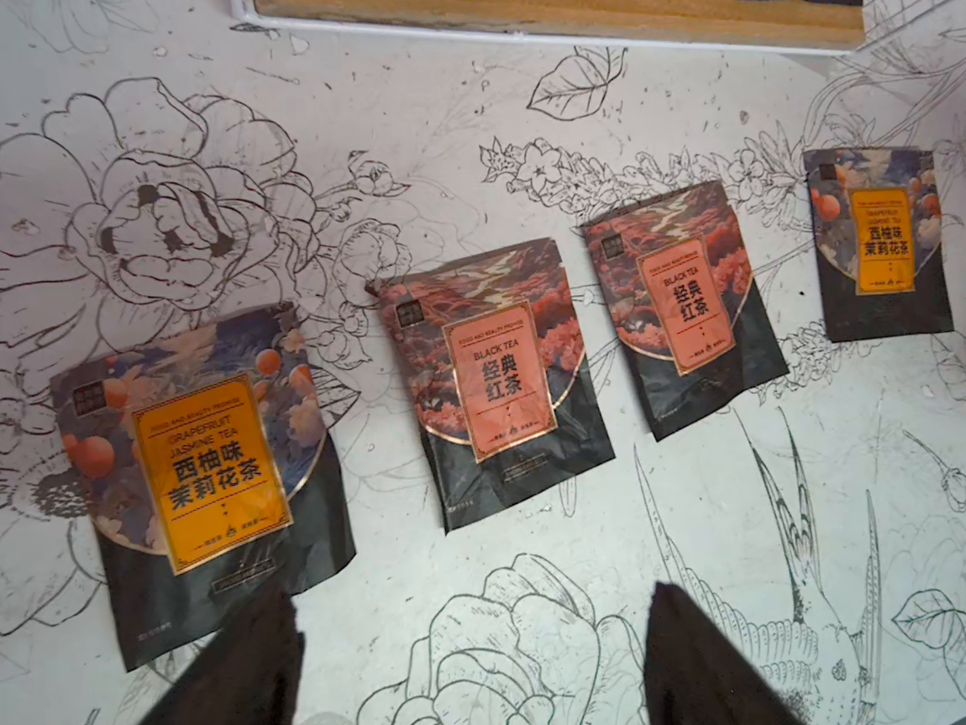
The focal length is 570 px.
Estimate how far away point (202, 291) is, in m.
0.20
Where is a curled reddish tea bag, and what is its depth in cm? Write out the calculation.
Position in the image: (672, 264)
Opposite edges: (650, 199), (721, 407)
Size in the image = sqrt((721 - 650)^2 + (407 - 199)^2) = 220 px
Physical size: about 9.0 cm
Depth = focal length * physical size / size in the image = 570 * 9.0 / 220 = 23.3 cm
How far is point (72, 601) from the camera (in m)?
0.18
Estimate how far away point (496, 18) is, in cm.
22.1
